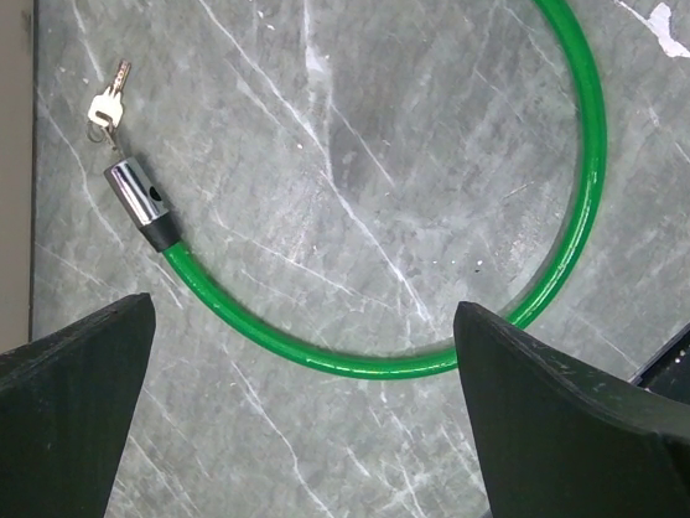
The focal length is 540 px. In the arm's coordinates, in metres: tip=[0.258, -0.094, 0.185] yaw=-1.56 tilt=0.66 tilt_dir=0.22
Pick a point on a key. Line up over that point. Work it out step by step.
Key: at (105, 107)
Going straight down, the gripper lands at: (363, 205)
Gap right in the picture ~ -0.158 m
Gap up in the picture ~ 0.056 m
Picture right, in the arm's axes = (cos(yaw), sin(yaw)) = (cos(-1.56), sin(-1.56)) = (0.011, -1.000)
Picture up, in the arm's axes = (-sin(yaw), cos(yaw)) = (1.000, 0.011)
Move = gap right * picture right + gap up * picture up = -0.158 * (0.011, -1.000) + 0.056 * (1.000, 0.011) = (0.054, 0.159) m
Goal = tip + move = (0.258, -0.094) + (0.054, 0.159) = (0.312, 0.065) m
Distance to move = sqrt(0.054**2 + 0.159**2) = 0.168 m
Lined up before the move (within 0.02 m)? 0.168 >= 0.02, so no
